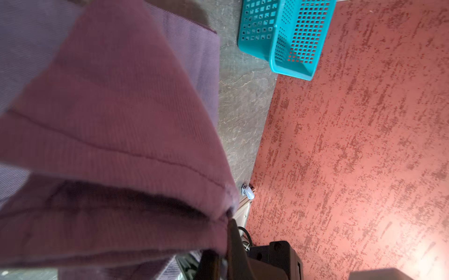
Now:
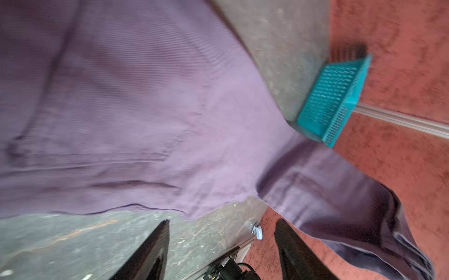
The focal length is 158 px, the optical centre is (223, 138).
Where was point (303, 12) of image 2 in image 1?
out of view
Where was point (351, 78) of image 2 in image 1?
out of view
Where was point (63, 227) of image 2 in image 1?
out of view
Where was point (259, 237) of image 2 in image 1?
[251, 197]
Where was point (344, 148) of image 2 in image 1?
[334, 62]
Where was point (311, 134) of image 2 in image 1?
[257, 61]
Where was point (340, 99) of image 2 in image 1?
out of view
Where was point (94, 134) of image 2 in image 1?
out of view
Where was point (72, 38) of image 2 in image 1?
out of view
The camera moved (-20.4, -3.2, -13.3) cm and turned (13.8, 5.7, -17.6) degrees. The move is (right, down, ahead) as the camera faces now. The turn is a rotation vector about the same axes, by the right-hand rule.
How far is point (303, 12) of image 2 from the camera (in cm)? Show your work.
In image 1: out of view, so can't triangulate
Estimated depth ≈ 29.9 cm
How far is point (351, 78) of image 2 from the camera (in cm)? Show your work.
In image 1: out of view, so can't triangulate
Estimated depth ≈ 42.8 cm
